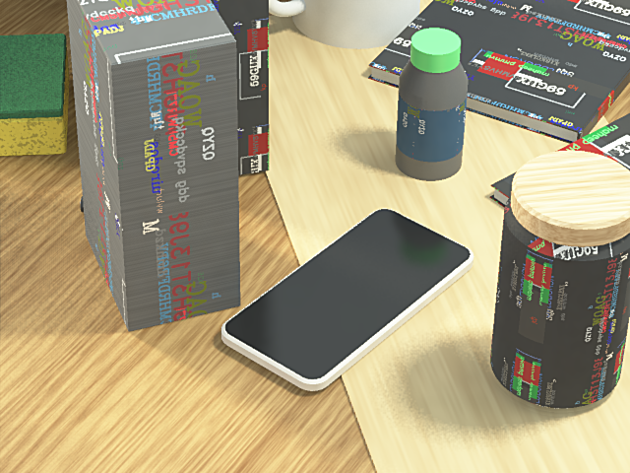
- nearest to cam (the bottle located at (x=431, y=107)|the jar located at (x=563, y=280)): The jar
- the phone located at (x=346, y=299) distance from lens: 107.5 centimetres
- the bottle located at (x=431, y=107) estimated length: 9.7 centimetres
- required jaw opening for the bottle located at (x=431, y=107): 4.2 centimetres
